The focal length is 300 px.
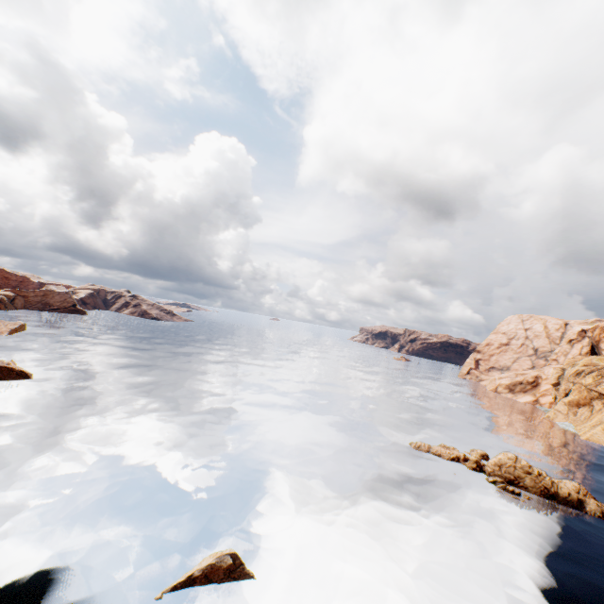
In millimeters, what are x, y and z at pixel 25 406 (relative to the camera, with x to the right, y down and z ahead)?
(-26594, 10046, 29094)

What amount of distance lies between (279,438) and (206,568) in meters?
17.5

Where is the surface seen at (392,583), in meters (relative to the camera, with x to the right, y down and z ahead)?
(4.74, 14.82, 15.89)

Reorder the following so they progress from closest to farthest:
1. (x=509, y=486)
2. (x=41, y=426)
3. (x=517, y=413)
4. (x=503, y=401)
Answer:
(x=41, y=426) → (x=509, y=486) → (x=517, y=413) → (x=503, y=401)

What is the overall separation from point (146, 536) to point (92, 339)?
63.3 m

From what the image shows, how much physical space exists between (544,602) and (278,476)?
17.1 m

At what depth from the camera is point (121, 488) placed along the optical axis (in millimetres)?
19734

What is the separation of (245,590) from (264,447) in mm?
14754

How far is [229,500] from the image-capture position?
66.7ft

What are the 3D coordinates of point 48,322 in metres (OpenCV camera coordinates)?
(-66.34, 5.31, 79.06)

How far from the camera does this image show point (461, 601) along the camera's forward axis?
50.9 ft

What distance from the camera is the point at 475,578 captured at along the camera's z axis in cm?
1725

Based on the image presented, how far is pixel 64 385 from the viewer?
119 ft

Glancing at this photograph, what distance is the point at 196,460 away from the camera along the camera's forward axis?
24.6 meters

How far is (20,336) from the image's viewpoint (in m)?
57.6

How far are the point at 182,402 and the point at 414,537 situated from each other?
2831 centimetres

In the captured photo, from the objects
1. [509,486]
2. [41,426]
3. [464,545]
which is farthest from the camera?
[509,486]

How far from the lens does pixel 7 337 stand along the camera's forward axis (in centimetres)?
5509

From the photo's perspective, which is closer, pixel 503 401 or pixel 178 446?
pixel 178 446

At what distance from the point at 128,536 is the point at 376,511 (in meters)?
16.0

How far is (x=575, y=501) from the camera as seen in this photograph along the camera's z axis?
89.6 ft

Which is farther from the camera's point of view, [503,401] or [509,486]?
[503,401]
